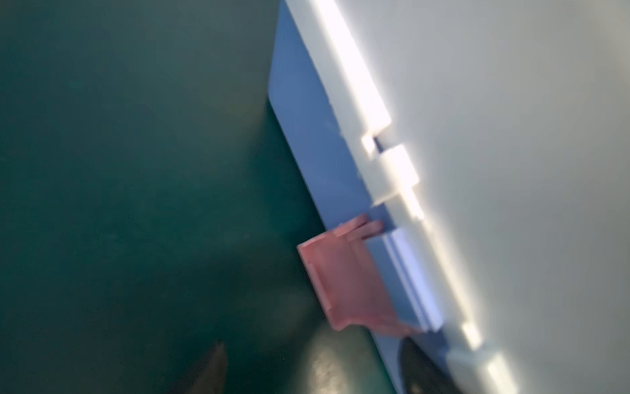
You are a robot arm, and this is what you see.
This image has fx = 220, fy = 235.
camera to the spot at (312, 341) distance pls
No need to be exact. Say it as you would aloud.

One hundred twenty millimetres.

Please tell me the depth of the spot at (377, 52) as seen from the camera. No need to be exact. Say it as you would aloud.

Sixty-five millimetres.

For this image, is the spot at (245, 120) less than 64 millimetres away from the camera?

No.

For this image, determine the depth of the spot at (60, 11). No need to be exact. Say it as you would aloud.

One hundred twenty millimetres.

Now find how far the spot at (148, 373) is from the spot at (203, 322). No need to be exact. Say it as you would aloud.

Twenty-seven millimetres.

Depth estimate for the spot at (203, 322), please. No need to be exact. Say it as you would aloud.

One hundred five millimetres.

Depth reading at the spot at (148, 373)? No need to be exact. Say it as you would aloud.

Ninety-three millimetres.

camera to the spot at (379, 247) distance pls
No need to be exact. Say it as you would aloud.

Seventy-three millimetres.

